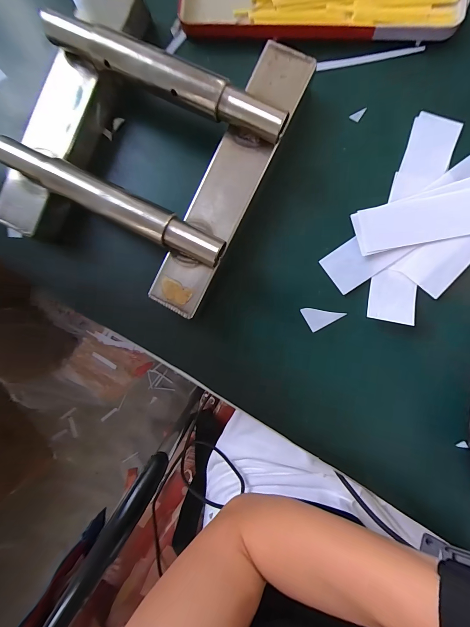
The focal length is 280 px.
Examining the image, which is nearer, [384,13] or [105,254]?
[384,13]

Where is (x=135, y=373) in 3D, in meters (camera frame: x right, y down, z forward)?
(-0.252, 0.152, 0.692)

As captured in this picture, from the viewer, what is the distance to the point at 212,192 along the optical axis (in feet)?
0.645

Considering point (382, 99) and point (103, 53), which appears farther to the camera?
point (382, 99)

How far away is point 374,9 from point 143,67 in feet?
0.567

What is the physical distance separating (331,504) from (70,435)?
0.917 m

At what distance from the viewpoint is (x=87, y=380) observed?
0.714 m

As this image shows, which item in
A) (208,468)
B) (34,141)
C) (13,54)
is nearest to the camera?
(34,141)

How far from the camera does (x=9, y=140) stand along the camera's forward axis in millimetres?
198

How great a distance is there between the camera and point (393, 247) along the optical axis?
20.9 centimetres

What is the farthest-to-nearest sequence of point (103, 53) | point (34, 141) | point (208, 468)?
point (208, 468) > point (34, 141) > point (103, 53)

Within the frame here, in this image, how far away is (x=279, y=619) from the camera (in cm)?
22.9

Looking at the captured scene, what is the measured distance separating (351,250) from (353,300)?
0.127ft

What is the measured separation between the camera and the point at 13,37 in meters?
0.664

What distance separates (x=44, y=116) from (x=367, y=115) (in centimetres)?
25.0

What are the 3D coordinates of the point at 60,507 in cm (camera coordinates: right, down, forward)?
(-62.0, 69.2, 96.3)

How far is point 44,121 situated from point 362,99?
24.6 cm

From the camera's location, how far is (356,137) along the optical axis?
0.214m

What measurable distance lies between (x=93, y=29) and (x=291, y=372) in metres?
0.283

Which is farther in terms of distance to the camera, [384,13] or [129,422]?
[129,422]

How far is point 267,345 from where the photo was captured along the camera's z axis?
0.228 metres

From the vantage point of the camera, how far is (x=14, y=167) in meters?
0.199

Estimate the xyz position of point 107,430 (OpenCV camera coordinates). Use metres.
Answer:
(-0.451, 0.415, 0.963)
